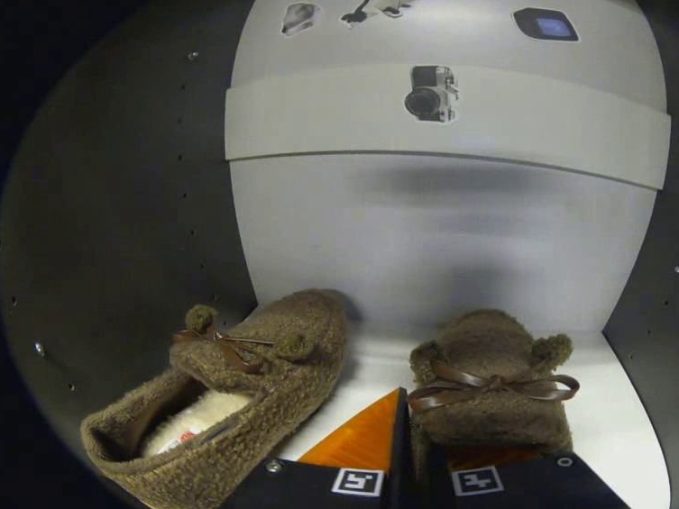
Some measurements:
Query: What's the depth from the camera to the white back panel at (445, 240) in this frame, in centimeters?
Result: I'd estimate 19.0 cm.
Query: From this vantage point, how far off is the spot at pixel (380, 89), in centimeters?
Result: The camera is 15.9 cm from the spot at pixel (380, 89).
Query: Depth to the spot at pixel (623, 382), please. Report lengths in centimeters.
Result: It's about 12.4 cm away.
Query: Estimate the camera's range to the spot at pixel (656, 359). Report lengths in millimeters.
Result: It's roughly 97 mm from the lens.
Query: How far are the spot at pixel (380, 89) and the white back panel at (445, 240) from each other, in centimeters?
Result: Roughly 12.5 cm.
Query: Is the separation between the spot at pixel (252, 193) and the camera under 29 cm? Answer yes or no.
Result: yes
